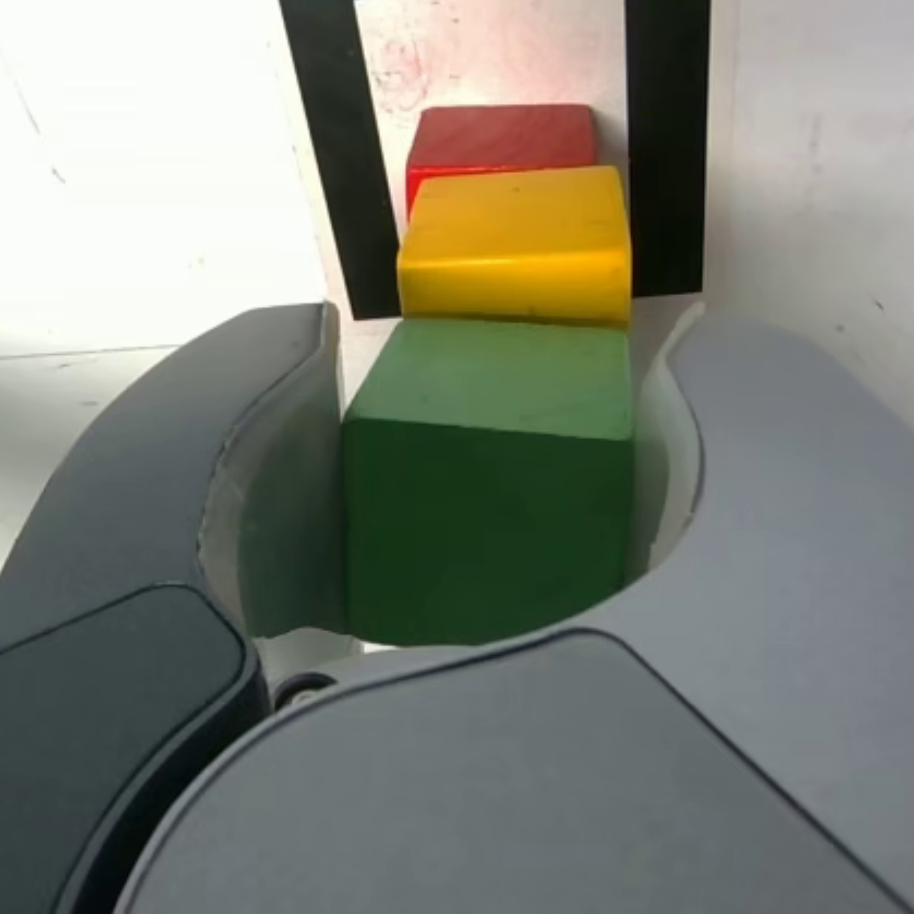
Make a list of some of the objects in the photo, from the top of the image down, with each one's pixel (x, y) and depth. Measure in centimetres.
red block: [448, 140], 19.5 cm
yellow block: [537, 245], 14.5 cm

